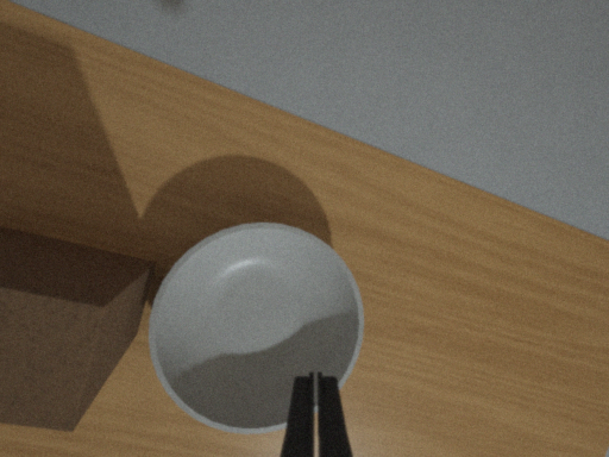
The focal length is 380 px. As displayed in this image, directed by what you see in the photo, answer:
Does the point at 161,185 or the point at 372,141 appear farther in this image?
the point at 372,141

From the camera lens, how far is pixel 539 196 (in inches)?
10.57

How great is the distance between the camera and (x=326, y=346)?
0.740 ft

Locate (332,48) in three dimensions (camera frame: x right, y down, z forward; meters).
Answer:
(0.017, -0.110, 0.231)

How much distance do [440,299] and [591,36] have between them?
21.7 cm

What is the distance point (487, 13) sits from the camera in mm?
251

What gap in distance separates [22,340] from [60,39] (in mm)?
162

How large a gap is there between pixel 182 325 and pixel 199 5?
0.18 metres

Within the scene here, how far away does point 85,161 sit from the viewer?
205 mm

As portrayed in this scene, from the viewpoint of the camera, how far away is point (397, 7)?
238mm

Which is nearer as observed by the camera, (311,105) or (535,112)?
(311,105)

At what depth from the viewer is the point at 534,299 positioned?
0.27 metres

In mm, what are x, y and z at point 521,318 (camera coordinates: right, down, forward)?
(156, 64, 271)

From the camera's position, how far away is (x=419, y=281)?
0.826ft

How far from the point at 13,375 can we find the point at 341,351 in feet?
0.50

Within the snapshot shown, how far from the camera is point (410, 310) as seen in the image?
25.2 cm

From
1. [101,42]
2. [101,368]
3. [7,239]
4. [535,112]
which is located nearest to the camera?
[101,368]
